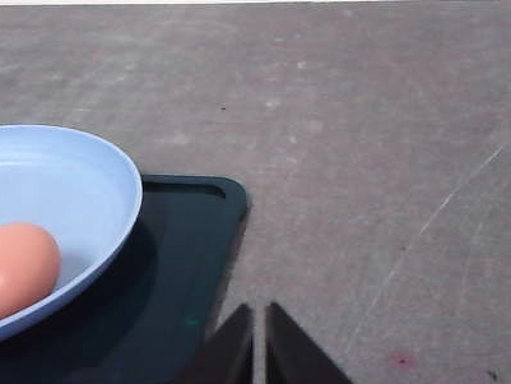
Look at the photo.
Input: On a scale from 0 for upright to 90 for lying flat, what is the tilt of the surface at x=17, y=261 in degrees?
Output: 65
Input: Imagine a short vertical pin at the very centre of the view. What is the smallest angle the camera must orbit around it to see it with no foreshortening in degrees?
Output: 35
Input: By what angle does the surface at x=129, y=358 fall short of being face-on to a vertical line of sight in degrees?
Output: 3
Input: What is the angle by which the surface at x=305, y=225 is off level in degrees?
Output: 0
